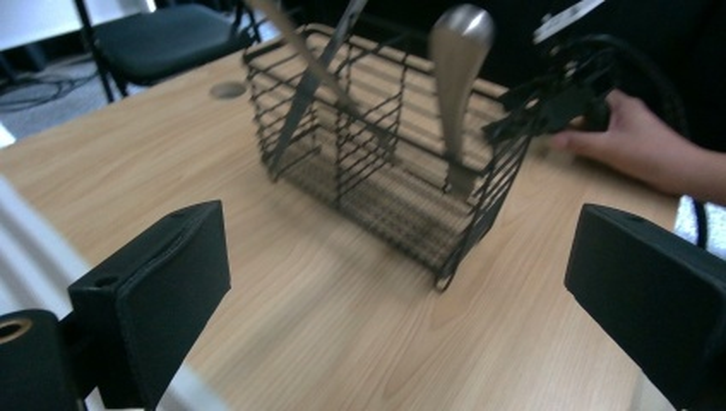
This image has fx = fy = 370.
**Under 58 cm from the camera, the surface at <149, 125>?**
Yes.

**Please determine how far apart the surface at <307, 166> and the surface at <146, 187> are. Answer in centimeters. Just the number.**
15.9

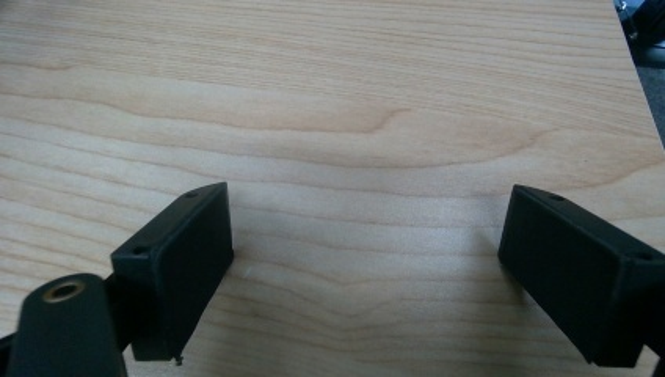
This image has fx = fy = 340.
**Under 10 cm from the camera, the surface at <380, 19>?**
No.

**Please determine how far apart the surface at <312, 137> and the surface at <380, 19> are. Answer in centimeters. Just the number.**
8.2

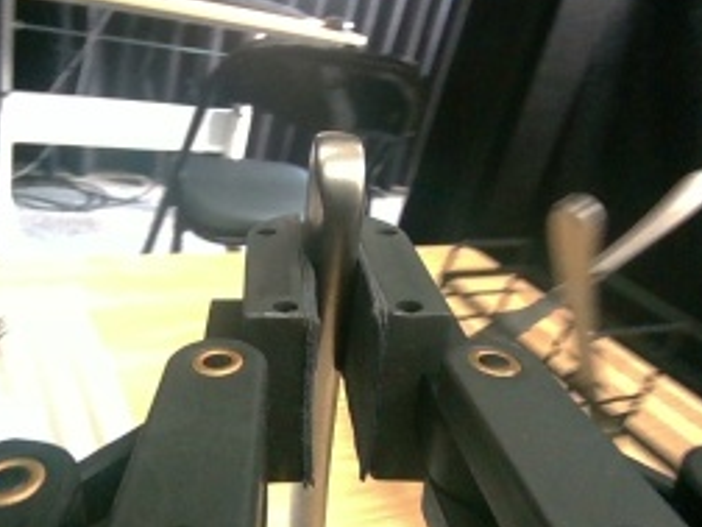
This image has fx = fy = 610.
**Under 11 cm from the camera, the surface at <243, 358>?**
Yes.

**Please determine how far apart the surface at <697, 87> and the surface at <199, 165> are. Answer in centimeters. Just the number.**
106.3

